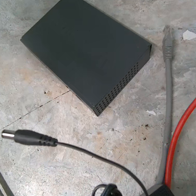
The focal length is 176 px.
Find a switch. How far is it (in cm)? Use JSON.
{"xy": [84, 54], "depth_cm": 22.3}
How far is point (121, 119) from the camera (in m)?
0.213
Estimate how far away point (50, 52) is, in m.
0.236
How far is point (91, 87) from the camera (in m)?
0.207
